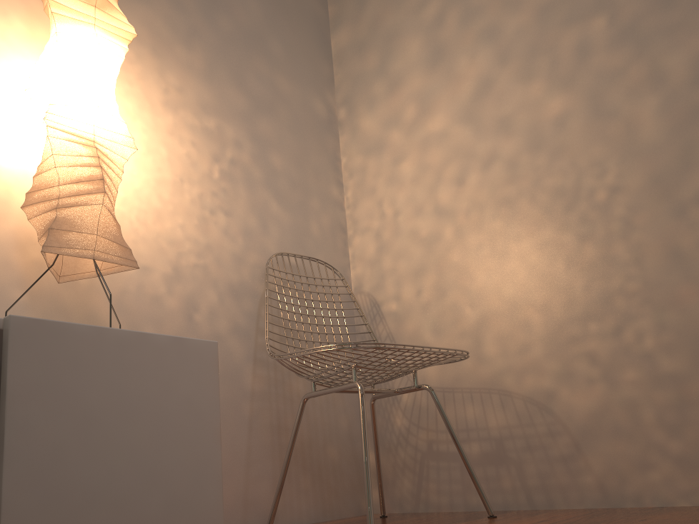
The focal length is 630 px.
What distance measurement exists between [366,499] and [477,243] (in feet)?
3.34

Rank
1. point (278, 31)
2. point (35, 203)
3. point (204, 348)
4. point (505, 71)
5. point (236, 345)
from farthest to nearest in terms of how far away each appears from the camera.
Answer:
point (278, 31) > point (505, 71) > point (236, 345) > point (35, 203) > point (204, 348)

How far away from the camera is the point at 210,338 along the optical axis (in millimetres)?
1869

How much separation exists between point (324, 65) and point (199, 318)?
1.37 m

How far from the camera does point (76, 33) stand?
1.51m

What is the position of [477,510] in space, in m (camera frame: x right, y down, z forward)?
(0.41, 0.79, 1.95)

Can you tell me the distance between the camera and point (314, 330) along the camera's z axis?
2239mm

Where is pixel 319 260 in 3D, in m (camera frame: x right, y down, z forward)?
(-0.11, 0.00, 2.24)

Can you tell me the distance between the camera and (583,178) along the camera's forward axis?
1964 millimetres

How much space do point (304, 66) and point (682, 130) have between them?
1.44 meters

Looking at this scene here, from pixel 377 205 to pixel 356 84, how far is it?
1.82 ft

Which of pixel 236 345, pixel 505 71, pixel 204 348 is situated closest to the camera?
pixel 204 348

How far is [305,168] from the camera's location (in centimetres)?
245

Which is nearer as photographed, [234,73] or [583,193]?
[583,193]

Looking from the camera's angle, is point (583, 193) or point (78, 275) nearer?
point (78, 275)

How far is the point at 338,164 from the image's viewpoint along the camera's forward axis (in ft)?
8.63

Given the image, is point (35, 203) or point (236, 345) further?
point (236, 345)

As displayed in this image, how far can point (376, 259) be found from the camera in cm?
243

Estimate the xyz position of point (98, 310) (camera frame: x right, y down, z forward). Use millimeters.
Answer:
(-649, 126, 1616)

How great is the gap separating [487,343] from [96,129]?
51.5 inches

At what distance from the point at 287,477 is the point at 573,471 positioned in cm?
87

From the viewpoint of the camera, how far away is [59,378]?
1.03 meters

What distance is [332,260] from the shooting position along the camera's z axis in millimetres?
2429
